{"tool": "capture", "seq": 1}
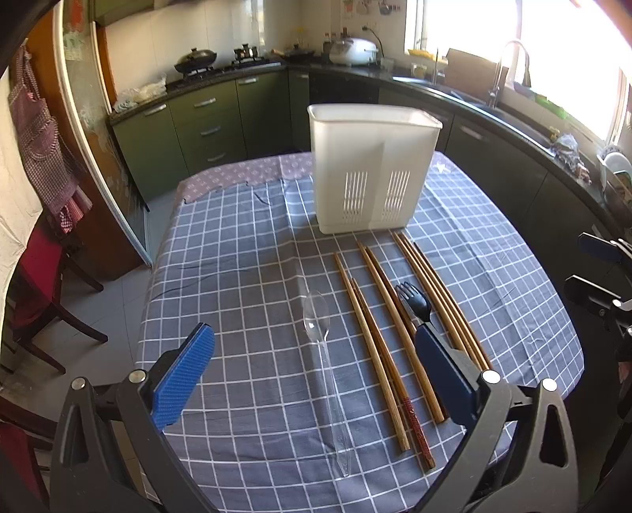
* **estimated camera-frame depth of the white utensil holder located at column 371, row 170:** 24.8 centimeters.
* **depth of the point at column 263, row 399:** 19.4 centimeters.
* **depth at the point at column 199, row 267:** 29.3 centimeters.
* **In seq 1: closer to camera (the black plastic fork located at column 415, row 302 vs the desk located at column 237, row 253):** The black plastic fork.
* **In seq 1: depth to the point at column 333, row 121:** 19.9 centimeters.
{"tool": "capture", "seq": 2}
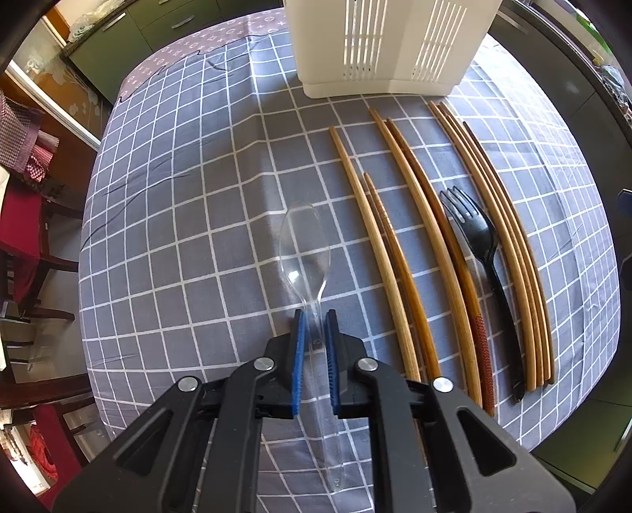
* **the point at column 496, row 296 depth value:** 12.4 centimeters.
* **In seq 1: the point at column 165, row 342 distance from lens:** 22.5 centimeters.
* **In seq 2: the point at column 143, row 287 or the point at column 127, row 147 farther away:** The point at column 127, row 147.
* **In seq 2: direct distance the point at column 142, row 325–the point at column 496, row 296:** 23.9 centimeters.
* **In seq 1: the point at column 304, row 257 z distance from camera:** 30.0 centimeters.
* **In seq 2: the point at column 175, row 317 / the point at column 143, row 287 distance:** 3.6 centimeters.
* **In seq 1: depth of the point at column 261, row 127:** 161.7 centimeters.
